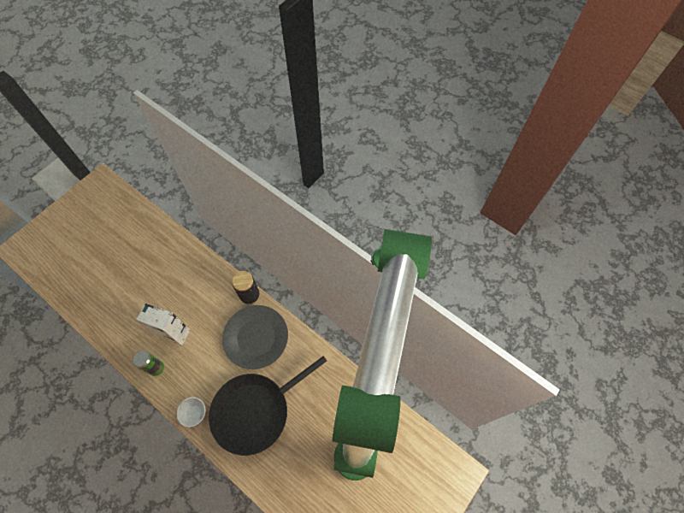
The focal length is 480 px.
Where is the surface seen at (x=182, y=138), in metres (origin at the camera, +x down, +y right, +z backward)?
(-0.460, -0.624, -1.862)

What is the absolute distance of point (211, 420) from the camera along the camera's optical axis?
1.45 metres

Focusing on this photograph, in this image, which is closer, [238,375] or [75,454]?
[238,375]

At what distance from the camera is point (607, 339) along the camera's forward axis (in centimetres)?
243.1

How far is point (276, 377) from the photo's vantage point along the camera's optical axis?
60.67 inches

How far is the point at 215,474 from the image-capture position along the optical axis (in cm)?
217.2

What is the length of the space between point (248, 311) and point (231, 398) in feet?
0.94

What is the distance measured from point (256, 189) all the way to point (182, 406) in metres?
0.78

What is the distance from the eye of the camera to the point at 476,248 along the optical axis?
2656 millimetres

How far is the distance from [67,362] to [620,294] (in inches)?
113.70

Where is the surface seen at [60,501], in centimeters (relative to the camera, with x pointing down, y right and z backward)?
(109.5, -126.0, -212.7)

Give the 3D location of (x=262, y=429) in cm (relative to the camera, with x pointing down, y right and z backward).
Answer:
(53.5, -24.4, -146.9)

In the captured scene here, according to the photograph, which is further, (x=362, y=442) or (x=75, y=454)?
(x=75, y=454)

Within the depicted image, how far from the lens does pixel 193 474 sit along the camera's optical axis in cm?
217.1

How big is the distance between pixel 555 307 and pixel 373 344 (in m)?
1.94

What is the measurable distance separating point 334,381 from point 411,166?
1720mm

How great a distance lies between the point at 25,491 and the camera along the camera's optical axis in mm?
2145

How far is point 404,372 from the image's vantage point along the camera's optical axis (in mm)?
2276

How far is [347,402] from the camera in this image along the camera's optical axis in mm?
801

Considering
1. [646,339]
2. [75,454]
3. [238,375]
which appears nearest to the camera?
[238,375]

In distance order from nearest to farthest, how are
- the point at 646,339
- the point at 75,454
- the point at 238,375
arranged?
1. the point at 238,375
2. the point at 75,454
3. the point at 646,339

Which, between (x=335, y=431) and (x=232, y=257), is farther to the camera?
(x=232, y=257)

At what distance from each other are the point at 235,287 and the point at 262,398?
36.3cm
